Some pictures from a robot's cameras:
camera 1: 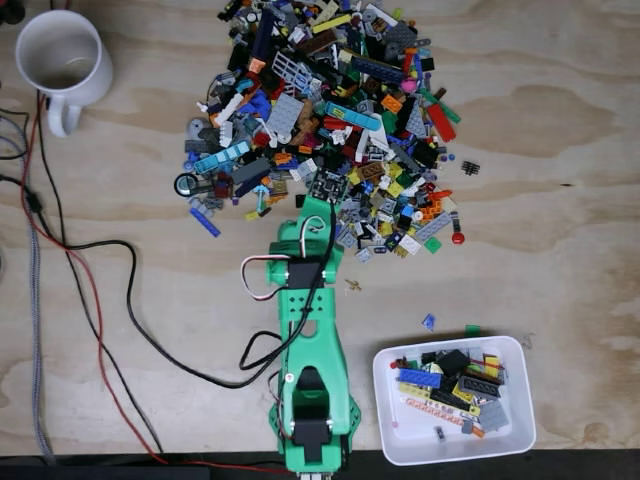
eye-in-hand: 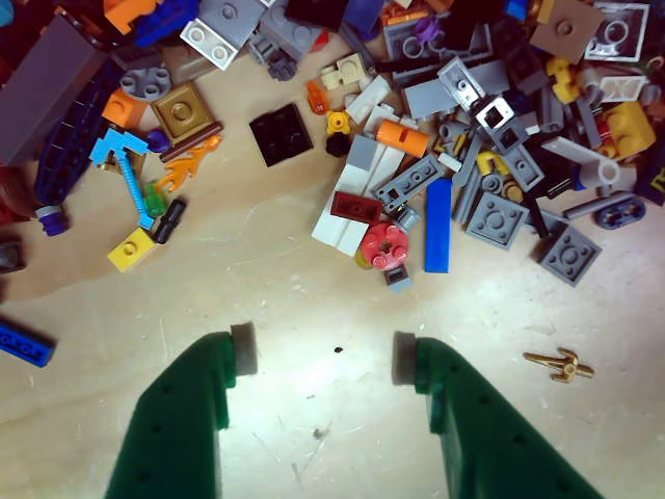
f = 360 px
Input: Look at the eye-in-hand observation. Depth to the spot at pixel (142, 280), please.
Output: Around 16.5 cm.
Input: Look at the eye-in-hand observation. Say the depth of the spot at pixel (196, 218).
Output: Roughly 15.9 cm from the viewpoint.
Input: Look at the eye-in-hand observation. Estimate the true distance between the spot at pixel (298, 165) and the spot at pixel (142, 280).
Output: My estimate is 8.8 cm.
